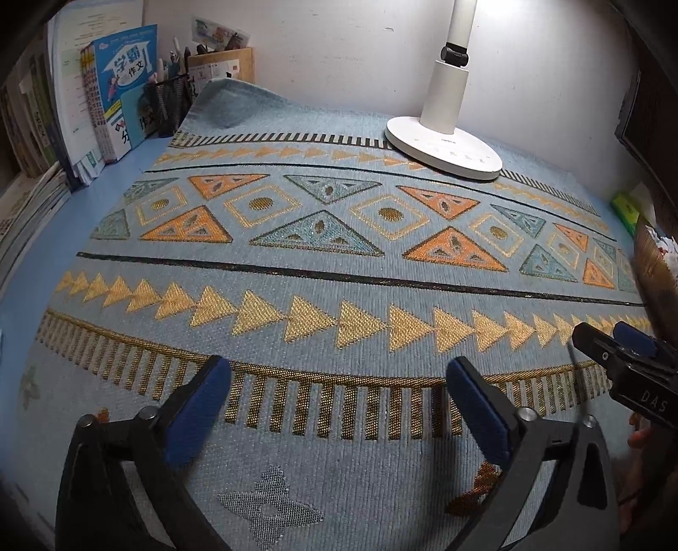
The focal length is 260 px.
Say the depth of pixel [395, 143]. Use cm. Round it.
It's roughly 26 cm from the lens.
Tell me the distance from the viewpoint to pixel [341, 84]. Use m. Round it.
Depth: 0.30 m.
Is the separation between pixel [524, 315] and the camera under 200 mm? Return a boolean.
true
